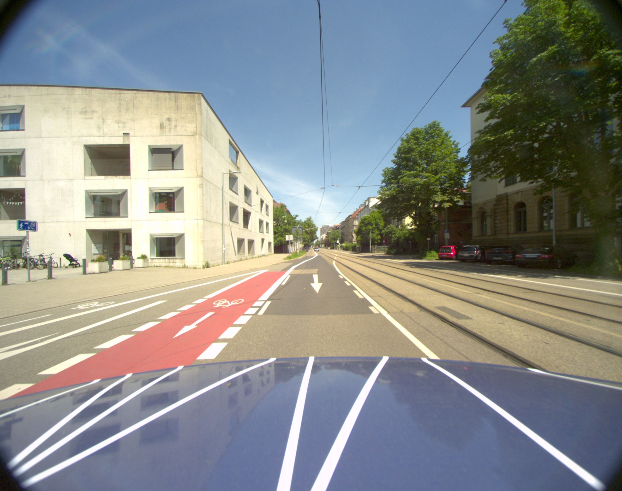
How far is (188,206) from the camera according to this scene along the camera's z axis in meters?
16.8

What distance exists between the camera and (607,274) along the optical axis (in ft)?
33.5

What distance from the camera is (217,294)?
26.7 ft

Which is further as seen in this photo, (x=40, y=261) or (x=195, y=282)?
(x=40, y=261)

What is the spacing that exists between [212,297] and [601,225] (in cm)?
1771

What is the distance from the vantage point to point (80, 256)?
666 inches

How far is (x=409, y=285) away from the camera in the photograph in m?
9.75

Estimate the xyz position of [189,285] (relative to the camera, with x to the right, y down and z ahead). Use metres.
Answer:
(-6.03, 1.85, 10.76)

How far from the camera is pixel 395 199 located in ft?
94.9

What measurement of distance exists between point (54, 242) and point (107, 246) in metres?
3.10

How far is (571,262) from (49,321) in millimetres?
24617

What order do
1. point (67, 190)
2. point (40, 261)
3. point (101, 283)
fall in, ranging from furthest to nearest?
1. point (67, 190)
2. point (40, 261)
3. point (101, 283)

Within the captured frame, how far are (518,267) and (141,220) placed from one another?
86.7 ft

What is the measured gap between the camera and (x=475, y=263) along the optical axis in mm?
20415

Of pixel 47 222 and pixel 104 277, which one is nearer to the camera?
pixel 104 277

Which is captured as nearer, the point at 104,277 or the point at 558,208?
the point at 104,277

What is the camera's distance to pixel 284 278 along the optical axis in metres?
11.9

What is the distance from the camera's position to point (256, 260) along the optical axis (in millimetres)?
27100

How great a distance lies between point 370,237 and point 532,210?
1245 inches

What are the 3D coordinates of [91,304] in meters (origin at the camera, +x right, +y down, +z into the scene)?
(-7.24, 1.87, 7.17)

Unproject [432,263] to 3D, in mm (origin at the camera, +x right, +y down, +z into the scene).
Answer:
(12457, 1592, 22632)

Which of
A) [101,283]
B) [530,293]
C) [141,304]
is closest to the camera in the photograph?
[141,304]

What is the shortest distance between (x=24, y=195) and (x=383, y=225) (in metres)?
52.0
